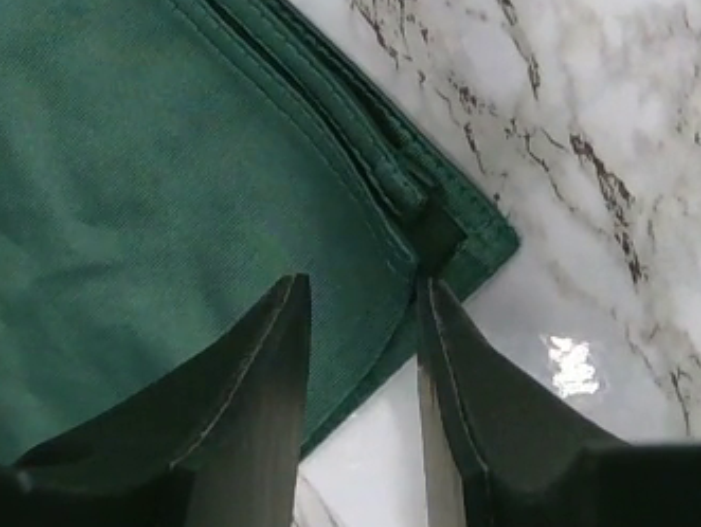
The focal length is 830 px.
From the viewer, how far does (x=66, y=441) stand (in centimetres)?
8.2

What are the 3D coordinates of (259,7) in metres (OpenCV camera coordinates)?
(-0.017, -0.049, 0.156)

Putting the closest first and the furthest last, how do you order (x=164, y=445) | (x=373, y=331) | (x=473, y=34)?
1. (x=164, y=445)
2. (x=473, y=34)
3. (x=373, y=331)

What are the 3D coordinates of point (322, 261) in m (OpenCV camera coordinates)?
(-0.005, -0.001, 0.173)

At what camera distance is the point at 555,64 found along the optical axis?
0.146 m

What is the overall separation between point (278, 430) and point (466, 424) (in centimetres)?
3.8

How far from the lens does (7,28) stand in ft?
0.580

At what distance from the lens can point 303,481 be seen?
0.197 metres

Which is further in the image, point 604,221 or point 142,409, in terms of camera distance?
point 604,221

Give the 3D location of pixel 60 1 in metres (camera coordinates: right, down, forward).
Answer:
(-0.060, -0.054, 0.171)

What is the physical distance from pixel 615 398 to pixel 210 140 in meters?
0.097

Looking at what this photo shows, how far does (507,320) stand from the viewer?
16.7cm

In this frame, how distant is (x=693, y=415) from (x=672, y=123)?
5.9cm

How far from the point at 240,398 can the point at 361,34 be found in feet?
0.286

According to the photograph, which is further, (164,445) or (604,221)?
(604,221)

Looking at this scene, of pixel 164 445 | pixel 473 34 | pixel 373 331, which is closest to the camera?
pixel 164 445

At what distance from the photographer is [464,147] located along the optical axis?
15.7cm

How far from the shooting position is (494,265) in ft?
0.526

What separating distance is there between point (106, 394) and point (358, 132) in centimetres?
9.1

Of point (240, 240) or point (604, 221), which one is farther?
point (240, 240)

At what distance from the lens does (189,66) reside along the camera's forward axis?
167 mm

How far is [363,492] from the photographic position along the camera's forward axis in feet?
0.633
